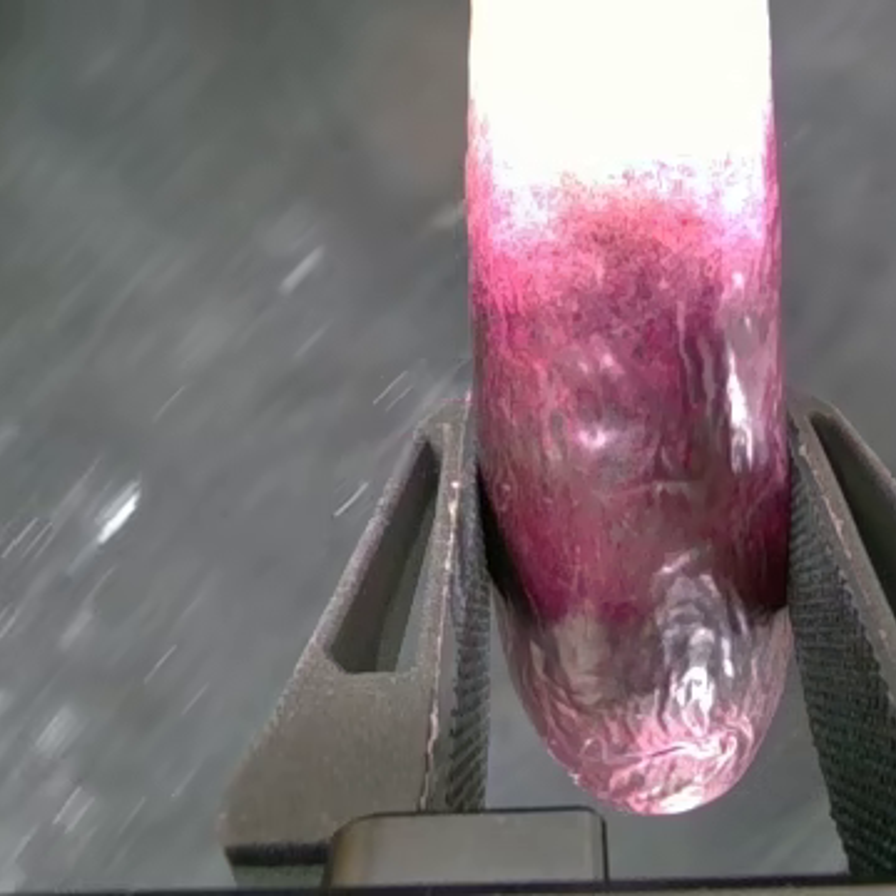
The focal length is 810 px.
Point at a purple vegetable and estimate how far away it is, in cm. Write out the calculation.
Location: (630, 499)
Edge pixels: (479, 410), (785, 398)
Apparent size = sqrt((785 - 479)^2 + (410 - 398)^2) = 306 px
True size ≈ 4.0 cm
Depth = focal length * true size / apparent size = 810 * 4.0 / 306 = 10.6 cm
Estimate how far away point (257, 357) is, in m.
0.17
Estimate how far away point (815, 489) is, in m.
0.10
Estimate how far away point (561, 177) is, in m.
0.10
